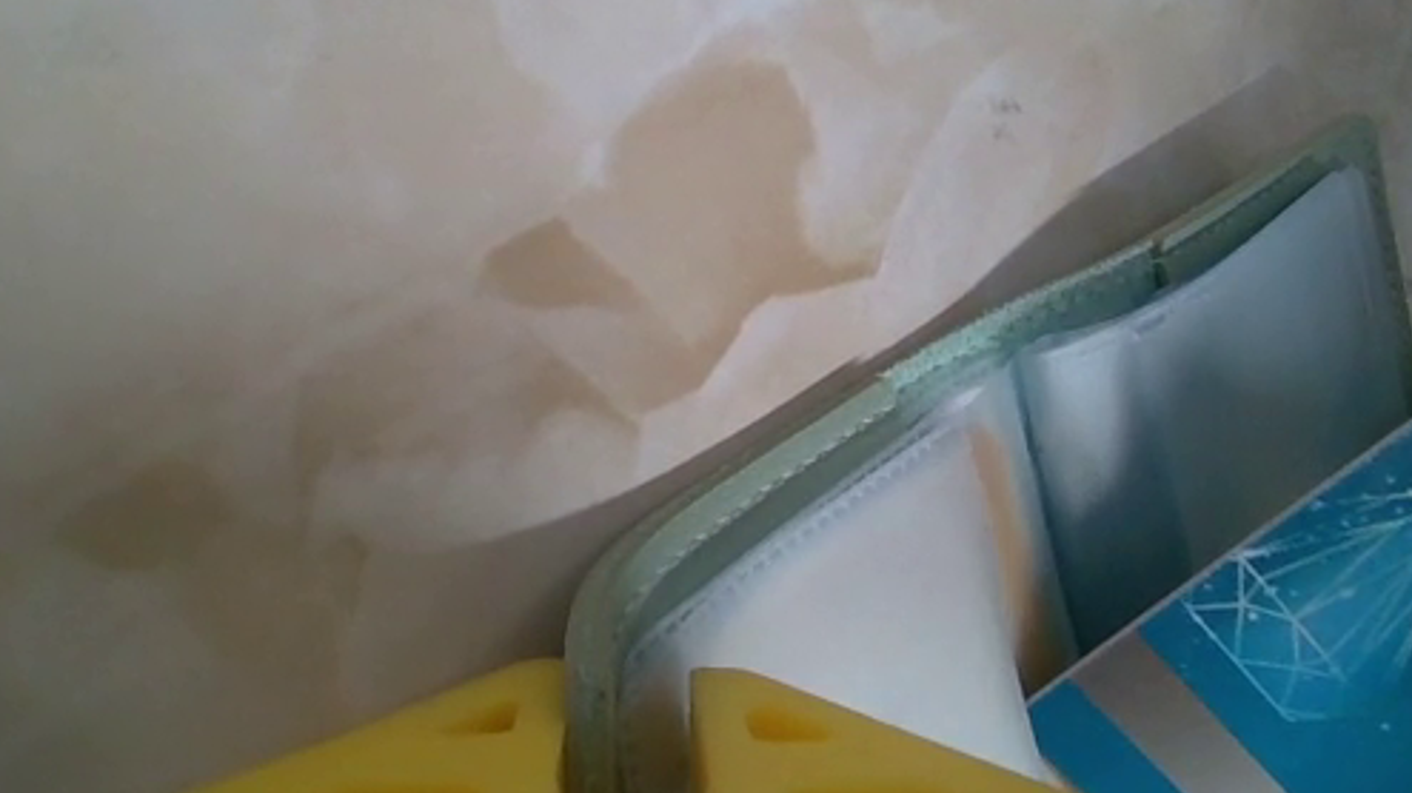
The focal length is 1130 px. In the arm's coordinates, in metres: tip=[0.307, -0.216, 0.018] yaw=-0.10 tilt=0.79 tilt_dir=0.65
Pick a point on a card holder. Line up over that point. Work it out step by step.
Card holder: at (1216, 332)
Spot straight below the gripper: (635, 721)
Error right in the picture ≈ 0.093 m
Error up in the picture ≈ 0.034 m
Picture right, in the arm's axes = (cos(yaw), sin(yaw)) = (cos(-0.10), sin(-0.10)) = (0.995, -0.100)
Picture up, in the arm's axes = (-sin(yaw), cos(yaw)) = (0.100, 0.995)
Move = error right × picture right + error up × picture up = 0.093 × (0.995, -0.100) + 0.034 × (0.100, 0.995) = (0.096, 0.025) m
Target = tip + move = (0.307, -0.216) + (0.096, 0.025) = (0.403, -0.191) m
Distance to move = √(0.096² + 0.025²) = 0.099 m
Lined up to begin with (within 0.02 m)? 0.099 ≥ 0.02, so no
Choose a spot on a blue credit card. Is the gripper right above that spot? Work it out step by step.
Blue credit card: at (1330, 703)
Spot straight below the gripper: (635, 721)
Error right in the picture ≈ 0.081 m
Error up in the picture ≈ -0.007 m
Picture right, in the arm's axes = (cos(yaw), sin(yaw)) = (cos(-0.10), sin(-0.10)) = (0.995, -0.100)
Picture up, in the arm's axes = (-sin(yaw), cos(yaw)) = (0.100, 0.995)
Move = error right × picture right + error up × picture up = 0.081 × (0.995, -0.100) + (-0.007) × (0.100, 0.995) = (0.080, -0.015) m
Target = tip + move = (0.307, -0.216) + (0.080, -0.015) = (0.387, -0.231) m
Distance to move = √(0.080² + (-0.015)²) = 0.081 m
Lined up (within 0.02 m)? 0.081 ≥ 0.02, so no
